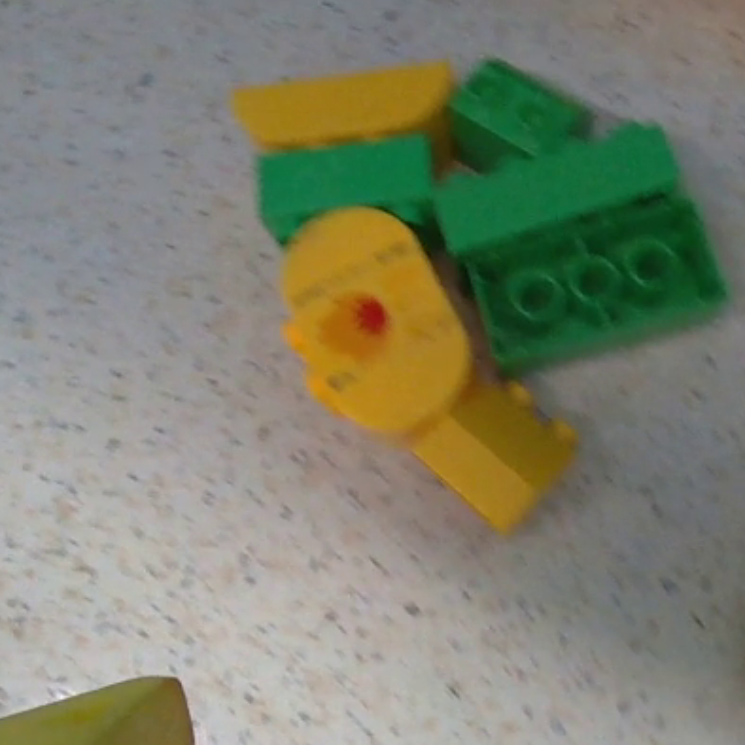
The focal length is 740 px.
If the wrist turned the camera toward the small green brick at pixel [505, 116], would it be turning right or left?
right
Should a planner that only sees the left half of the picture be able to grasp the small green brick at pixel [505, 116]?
no
